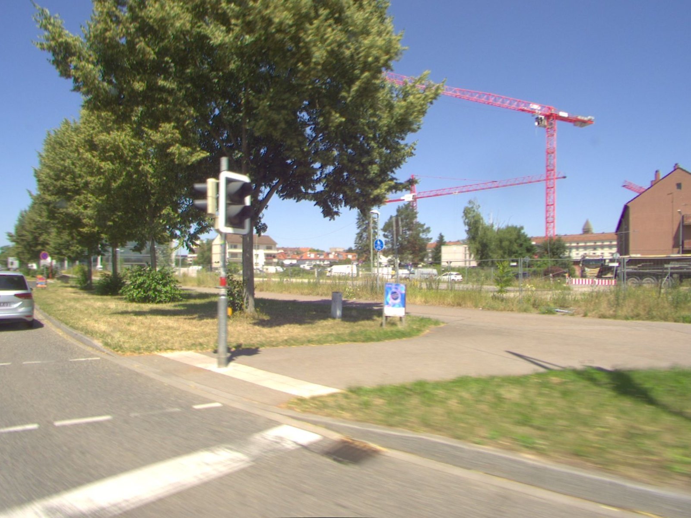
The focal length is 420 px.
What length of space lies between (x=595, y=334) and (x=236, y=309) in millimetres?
10290

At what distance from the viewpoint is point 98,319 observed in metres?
12.5

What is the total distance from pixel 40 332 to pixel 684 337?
54.3ft

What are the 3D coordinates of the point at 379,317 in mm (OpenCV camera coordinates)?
(1135, 1887, 14303)

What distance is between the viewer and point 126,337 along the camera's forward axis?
9638 millimetres

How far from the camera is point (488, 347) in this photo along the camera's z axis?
30.1 feet

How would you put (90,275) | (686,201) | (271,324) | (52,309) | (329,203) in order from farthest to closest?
(686,201)
(90,275)
(52,309)
(329,203)
(271,324)

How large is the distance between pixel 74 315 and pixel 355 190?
34.0ft

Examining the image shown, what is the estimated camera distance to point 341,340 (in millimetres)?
10037

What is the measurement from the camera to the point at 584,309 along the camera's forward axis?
1480 cm

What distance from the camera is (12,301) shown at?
10.9 metres

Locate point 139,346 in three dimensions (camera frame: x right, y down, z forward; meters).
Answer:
(-4.40, 1.79, 8.80)

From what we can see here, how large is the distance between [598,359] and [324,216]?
9.28m

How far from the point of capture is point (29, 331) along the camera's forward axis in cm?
1130

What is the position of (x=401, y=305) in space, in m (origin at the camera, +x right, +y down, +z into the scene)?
(2.47, 1.98, 18.85)

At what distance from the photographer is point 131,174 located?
1917 cm

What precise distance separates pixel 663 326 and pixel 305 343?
10.1 metres

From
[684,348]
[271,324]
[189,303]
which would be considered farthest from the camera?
[189,303]

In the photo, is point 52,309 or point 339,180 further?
point 52,309

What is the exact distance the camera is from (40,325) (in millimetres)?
11679

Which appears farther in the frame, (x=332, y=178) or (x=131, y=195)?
(x=131, y=195)

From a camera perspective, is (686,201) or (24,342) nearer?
(24,342)

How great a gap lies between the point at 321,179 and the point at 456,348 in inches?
302
